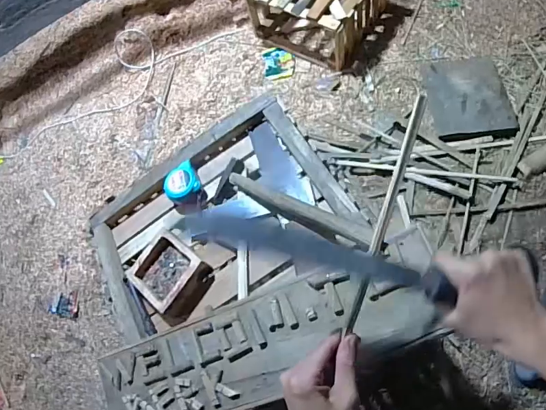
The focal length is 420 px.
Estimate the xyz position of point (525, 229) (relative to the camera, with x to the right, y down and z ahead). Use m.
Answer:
(0.564, 0.065, 0.834)

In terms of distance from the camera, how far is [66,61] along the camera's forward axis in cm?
144.1

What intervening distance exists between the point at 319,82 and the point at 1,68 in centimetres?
139.8

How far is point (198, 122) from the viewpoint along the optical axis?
119.6 cm

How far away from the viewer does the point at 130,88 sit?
1.34 meters

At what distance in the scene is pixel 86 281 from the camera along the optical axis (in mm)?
1115

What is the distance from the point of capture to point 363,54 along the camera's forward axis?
3.703ft

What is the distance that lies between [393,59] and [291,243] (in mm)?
764

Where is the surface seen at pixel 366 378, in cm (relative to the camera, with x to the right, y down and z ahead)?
(17.6, 35.3, 79.0)

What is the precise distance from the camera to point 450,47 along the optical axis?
3.550 feet

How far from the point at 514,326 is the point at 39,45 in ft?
6.10

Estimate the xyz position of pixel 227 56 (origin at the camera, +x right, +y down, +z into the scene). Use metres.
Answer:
(-0.153, -0.456, 1.262)

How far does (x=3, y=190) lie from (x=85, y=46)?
0.63 m

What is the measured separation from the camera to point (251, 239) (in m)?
0.61

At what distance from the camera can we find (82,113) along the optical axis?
1.39 meters

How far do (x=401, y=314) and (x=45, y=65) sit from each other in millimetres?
1662

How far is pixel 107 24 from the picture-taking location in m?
1.37
